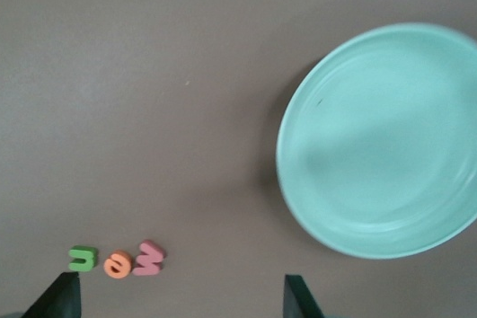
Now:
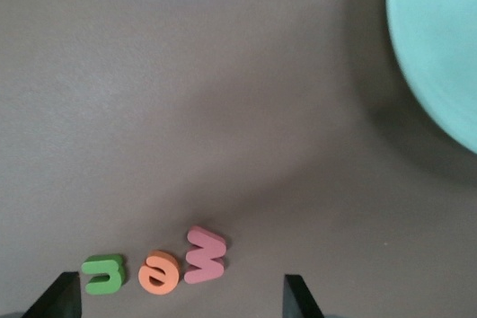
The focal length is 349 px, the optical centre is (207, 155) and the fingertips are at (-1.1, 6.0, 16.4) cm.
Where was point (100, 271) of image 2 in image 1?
[80, 257]
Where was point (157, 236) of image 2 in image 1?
[120, 240]
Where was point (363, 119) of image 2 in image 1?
[256, 183]
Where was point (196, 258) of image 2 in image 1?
[143, 260]
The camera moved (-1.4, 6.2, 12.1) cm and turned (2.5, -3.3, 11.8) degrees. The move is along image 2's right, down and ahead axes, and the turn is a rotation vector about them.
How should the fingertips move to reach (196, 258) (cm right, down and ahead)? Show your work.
Match in image 1: (143, 260)
Lens distortion: small
With the camera's turn undone = (143, 260) rotated by (-2.5, 3.3, -11.8) degrees = (187, 285)
Disparity in y = 285 - 258 = 27 px
Pixels from centre = 285 - 155 = 130 px
Depth = (focal length * move down - pixels from centre * move ahead) / disparity = (349 * 6.2 - 130 * 12.1) / 27 = (2163.8 - 1573) / 27 = 590.8 / 27 = 21.9 cm
Right of the camera = (x - centre x) * depth / focal length = (196 - 207) * 21.9 / 349 = -0.7 cm
Down from the camera = (y - centre y) * depth / focal length = (258 - 155) * 21.9 / 349 = 6.5 cm
Offset = (right, down, depth) - fingertips = (-0.7, 6.5, 21.9) - (-1.1, 6.0, 16.4) = (0.4, 0.5, 5.5) cm
Would closing now pinch that exact spot? no
